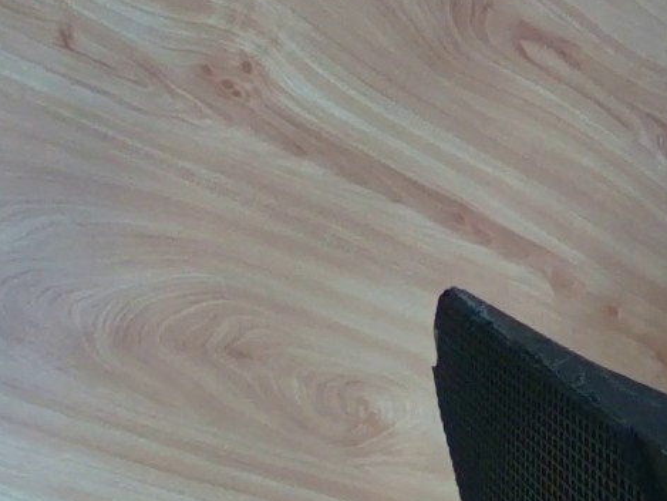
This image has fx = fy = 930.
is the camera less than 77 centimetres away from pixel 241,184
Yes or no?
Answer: yes
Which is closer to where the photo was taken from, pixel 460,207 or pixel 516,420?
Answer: pixel 516,420
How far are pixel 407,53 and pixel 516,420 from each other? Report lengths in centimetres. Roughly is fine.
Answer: 32 centimetres
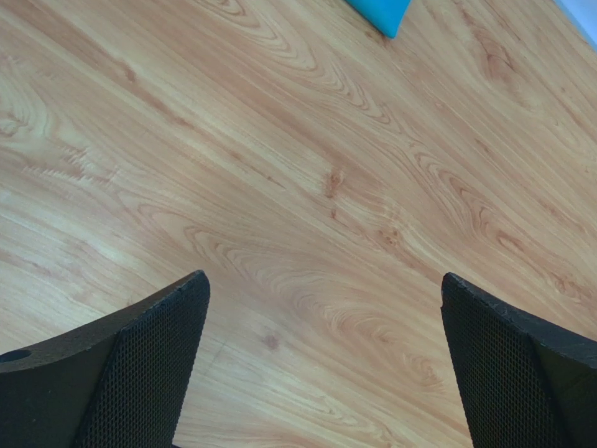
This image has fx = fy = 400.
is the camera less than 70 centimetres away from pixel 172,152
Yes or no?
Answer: yes
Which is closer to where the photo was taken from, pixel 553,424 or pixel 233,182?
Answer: pixel 553,424
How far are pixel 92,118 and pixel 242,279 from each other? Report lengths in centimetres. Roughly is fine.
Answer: 19 centimetres
